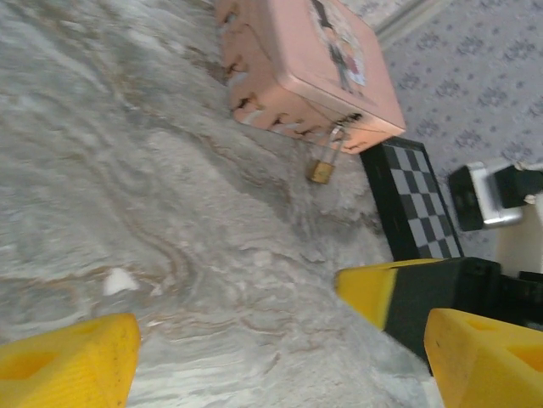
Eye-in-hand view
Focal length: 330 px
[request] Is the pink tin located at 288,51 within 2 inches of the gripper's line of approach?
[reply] nope
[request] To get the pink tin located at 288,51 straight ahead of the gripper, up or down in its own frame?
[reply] It's up in the gripper's frame.
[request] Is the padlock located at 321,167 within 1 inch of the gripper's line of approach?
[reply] nope
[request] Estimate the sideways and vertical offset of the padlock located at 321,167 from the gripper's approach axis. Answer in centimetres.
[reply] Go 5.0 centimetres right and 6.2 centimetres down.
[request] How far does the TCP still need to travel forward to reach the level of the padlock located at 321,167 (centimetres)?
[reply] 31.7 centimetres forward.
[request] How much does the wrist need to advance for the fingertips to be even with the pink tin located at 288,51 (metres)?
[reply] Looks like 0.270 metres.
